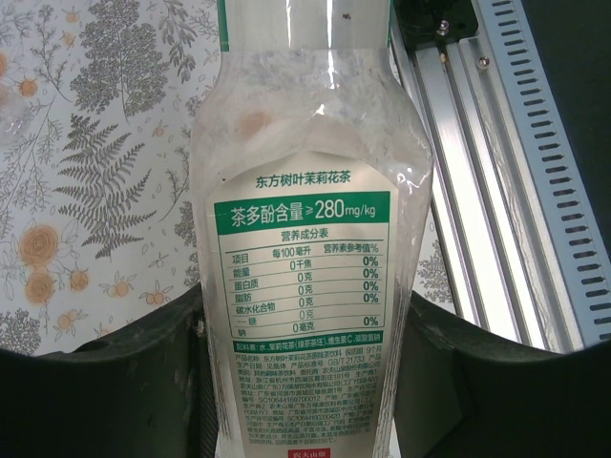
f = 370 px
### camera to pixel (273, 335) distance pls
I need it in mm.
90 mm

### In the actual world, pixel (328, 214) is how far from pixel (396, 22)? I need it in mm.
362 mm

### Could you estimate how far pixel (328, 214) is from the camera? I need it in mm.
85 mm

